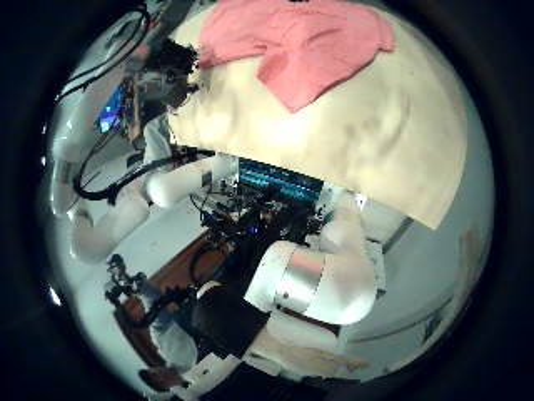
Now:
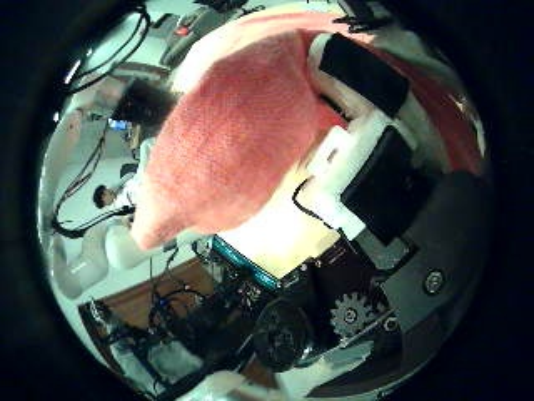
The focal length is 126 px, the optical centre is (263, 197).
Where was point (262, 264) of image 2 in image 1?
[287, 164]
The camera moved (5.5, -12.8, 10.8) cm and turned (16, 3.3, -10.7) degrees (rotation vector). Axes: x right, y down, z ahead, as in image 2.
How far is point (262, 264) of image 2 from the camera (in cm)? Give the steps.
In image 1: (287, 164)
Lens distortion: too large to triangulate
Estimated depth ≈ 25.3 cm
